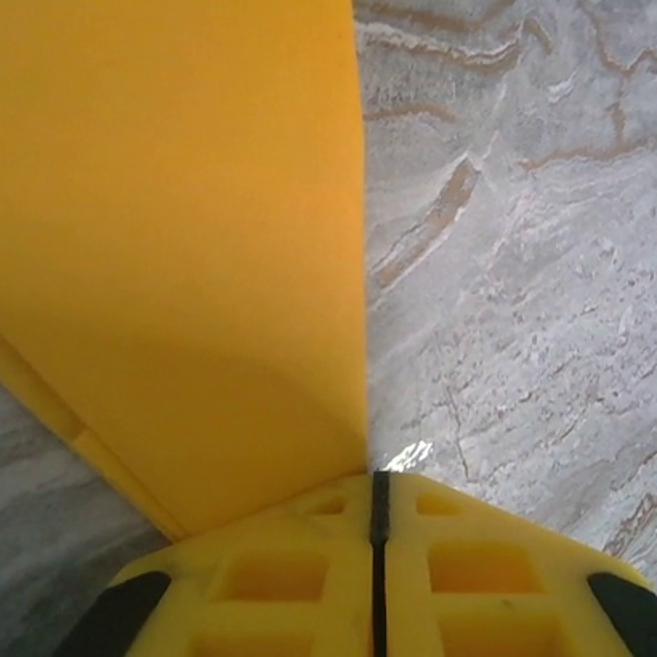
Is the orange-yellow paper at pixel (120, 161) right of the gripper or left of it?
left
